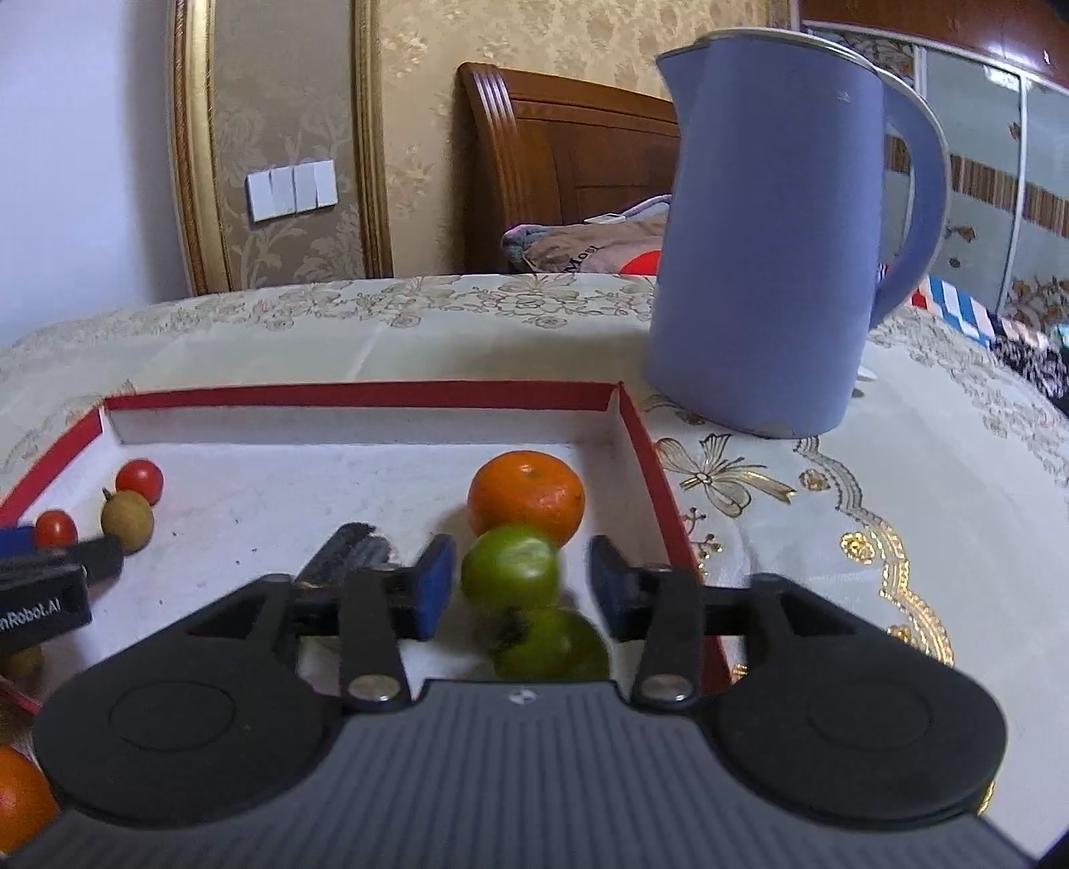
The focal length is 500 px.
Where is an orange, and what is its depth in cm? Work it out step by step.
Pixel: (525, 497)
Opposite edges: (469, 488), (585, 504)
Apparent size = sqrt((585 - 469)**2 + (504 - 488)**2) = 117 px
Physical size ~ 4.4 cm
Depth = focal length * physical size / apparent size = 500 * 4.4 / 117 = 18.8 cm
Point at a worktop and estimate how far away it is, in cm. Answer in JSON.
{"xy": [901, 468], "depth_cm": 23.4}
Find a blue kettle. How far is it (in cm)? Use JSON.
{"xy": [768, 267], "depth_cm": 23.4}
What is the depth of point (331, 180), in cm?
83.3
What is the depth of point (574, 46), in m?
1.128
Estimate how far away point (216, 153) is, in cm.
65.5
